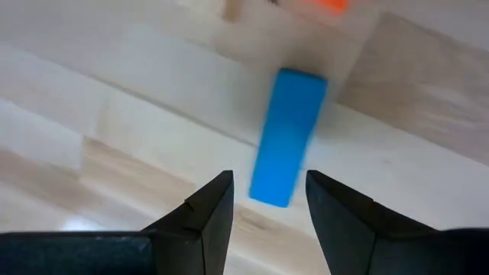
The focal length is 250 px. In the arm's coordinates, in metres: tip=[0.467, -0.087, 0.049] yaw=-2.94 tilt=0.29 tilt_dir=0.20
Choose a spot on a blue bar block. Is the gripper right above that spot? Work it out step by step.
Blue bar block: pixel (285, 137)
Going straight down, the gripper lands at: (279, 160)
Error right in the image ~ 0.003 m
Error up in the image ~ 0.013 m
Image right, in the arm's axes = (cos(yaw), sin(yaw)) = (cos(-2.94), sin(-2.94)) = (-0.980, -0.200)
Image up, in the arm's axes = (-sin(yaw), cos(yaw)) = (0.200, -0.980)
Move = error right * image right + error up * image up = 0.003 * (-0.980, -0.200) + 0.013 * (0.200, -0.980) = (0.000, -0.013) m
Goal = tip + move = (0.467, -0.087) + (0.000, -0.013) = (0.467, -0.100) m
Length of the move = sqrt(0.000**2 + (-0.013)**2) = 0.013 m
Lined up (within 0.02 m)? 0.013 < 0.02, so yes
